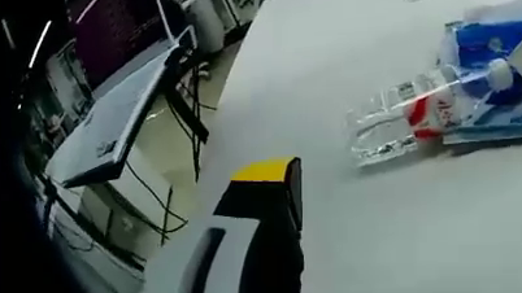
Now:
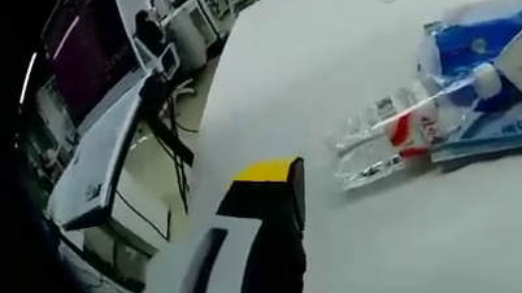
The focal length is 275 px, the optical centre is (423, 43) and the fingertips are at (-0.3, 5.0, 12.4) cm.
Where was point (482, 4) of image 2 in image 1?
[501, 7]
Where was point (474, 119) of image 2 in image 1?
[485, 111]
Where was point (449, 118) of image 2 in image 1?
[463, 106]
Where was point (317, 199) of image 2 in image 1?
[331, 173]
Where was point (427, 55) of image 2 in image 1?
[447, 50]
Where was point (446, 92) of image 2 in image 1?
[461, 82]
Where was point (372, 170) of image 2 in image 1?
[387, 148]
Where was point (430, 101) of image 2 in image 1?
[447, 87]
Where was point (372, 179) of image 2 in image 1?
[386, 157]
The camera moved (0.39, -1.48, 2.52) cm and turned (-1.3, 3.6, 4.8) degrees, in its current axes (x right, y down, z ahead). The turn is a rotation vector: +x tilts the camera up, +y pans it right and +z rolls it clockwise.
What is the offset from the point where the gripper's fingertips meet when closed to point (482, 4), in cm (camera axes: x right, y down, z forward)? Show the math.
In image 1: (501, 7)
Lens distortion: small
Without the rotation = (501, 7) rotated by (1.3, -3.6, -4.8) degrees = (479, -4)
Disparity in y = -4 - 4 = -8 px, too small to triangulate
Depth by eye: about 31.4 cm
Right of the camera: about 6.9 cm
Down from the camera: about -4.5 cm
From the fingertips = (right, down, depth) - fingertips = (6.9, -4.5, 31.4) - (-0.3, 5.0, 12.4) = (7.2, -9.5, 19.0) cm
Is that point where the fingertips would close? no
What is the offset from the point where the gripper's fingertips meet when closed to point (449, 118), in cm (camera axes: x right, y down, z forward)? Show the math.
In image 1: (463, 106)
Lens distortion: small
Without the rotation = (463, 106) rotated by (1.3, -3.6, -4.8) degrees = (450, 96)
Disparity in y = 96 - 118 = -22 px
Pixels from centre = 96 - 43 = 53 px
Depth = (focal length * move down - pixels from centre * move ahead) / disparity = (275 * (-1.48) - 53 * 2.52) / (-22) = (-407 - 133.56) / (-22) = -540.56 / (-22) = 24.6 cm
Right of the camera: about 2.4 cm
Down from the camera: about 7.0 cm
From the fingertips = (right, down, depth) - fingertips = (2.4, 7.0, 24.6) - (-0.3, 5.0, 12.4) = (2.7, 2.0, 12.2) cm
Is that point where the fingertips would close? no
